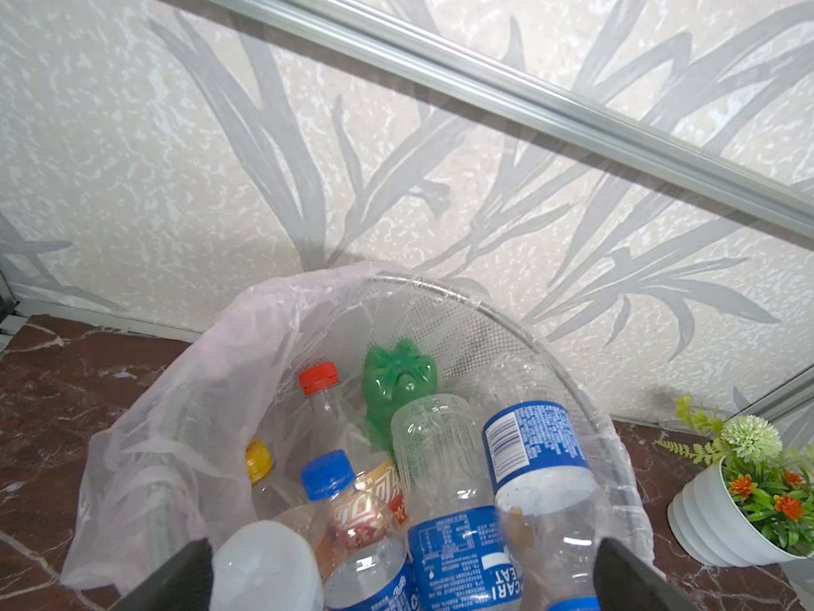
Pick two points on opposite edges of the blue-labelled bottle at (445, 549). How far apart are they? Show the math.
Physical size ~ 5.5 cm
Opposite edges: (412, 559), (502, 534)
Apparent size = sqrt((502 - 412)**2 + (559 - 534)**2) = 93 px
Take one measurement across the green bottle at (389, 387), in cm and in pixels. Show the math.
Physical size ~ 6.3 cm
Opposite edges: (367, 416), (418, 351)
Apparent size = sqrt((418 - 367)**2 + (416 - 351)**2) = 83 px
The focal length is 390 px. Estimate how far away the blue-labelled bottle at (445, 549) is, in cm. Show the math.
Depth = focal length * physical size / apparent size = 390 * 5.5 / 93 = 23.1 cm
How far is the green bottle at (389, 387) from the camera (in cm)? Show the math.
Depth = focal length * physical size / apparent size = 390 * 6.3 / 83 = 29.6 cm
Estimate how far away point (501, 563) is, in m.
0.219
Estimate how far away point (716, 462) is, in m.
0.534
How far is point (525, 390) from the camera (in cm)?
29.8
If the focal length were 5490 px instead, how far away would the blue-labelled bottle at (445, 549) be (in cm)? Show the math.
Depth = focal length * physical size / apparent size = 5490 * 5.5 / 93 = 324.7 cm
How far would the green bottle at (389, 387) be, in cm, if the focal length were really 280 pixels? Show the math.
Depth = focal length * physical size / apparent size = 280 * 6.3 / 83 = 21.3 cm
